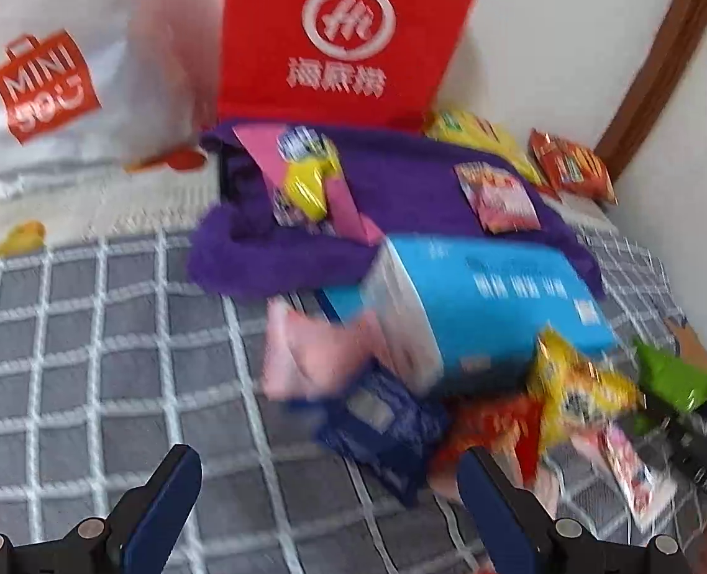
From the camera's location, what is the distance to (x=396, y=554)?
5.71 inches

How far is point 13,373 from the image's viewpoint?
0.15m

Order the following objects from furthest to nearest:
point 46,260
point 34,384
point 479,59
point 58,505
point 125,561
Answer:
point 479,59 → point 46,260 → point 34,384 → point 58,505 → point 125,561

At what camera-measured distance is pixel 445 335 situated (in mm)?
176

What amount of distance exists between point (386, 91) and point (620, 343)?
34.1 cm

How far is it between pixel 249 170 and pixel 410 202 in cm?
14.9

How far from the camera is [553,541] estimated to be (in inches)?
2.37

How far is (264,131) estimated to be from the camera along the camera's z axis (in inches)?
10.45

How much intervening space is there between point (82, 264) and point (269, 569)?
0.718 ft

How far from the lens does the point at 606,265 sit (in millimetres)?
398

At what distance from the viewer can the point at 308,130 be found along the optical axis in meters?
0.26

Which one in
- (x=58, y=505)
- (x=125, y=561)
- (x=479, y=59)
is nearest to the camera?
(x=125, y=561)

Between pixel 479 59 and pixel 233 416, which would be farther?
pixel 479 59

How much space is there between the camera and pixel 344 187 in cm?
25.9

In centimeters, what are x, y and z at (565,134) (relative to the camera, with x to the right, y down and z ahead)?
(38.9, -29.6, 59.0)

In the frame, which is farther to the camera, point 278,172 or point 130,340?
point 278,172

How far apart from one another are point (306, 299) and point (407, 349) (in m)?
0.08

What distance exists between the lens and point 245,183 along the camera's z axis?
30.3 centimetres

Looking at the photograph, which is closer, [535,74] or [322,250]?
[322,250]

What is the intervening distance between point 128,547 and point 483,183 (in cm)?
36.9

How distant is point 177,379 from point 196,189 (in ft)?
0.62

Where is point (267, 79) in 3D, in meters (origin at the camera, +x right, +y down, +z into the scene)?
(-0.078, -0.205, 0.327)

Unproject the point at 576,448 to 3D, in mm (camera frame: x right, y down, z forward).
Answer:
(156, 103, 212)
